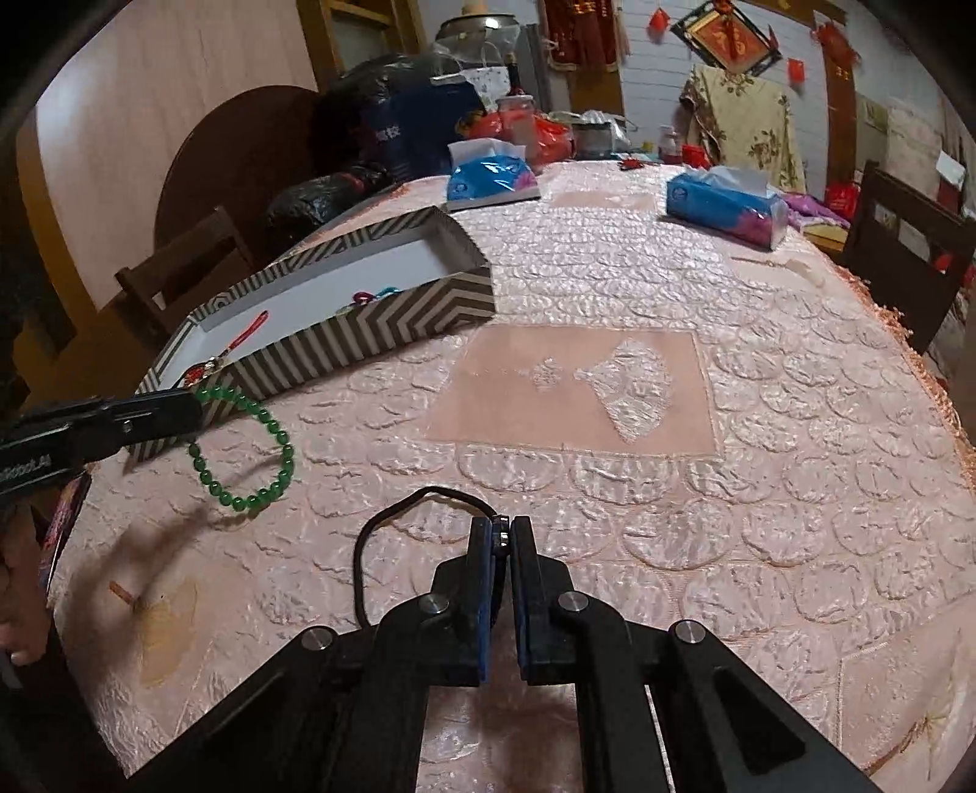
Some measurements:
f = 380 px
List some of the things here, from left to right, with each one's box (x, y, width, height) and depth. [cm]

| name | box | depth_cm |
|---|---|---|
| striped cardboard box | [129, 207, 366, 254] | 22.1 |
| black plastic bag | [266, 163, 125, 92] | 72.9 |
| blue tissue pack | [446, 154, 93, 57] | 44.1 |
| red plastic bag | [467, 112, 106, 53] | 59.2 |
| blue tissue pack | [666, 172, 123, 78] | 26.3 |
| red plastic bag | [682, 144, 30, 26] | 115.9 |

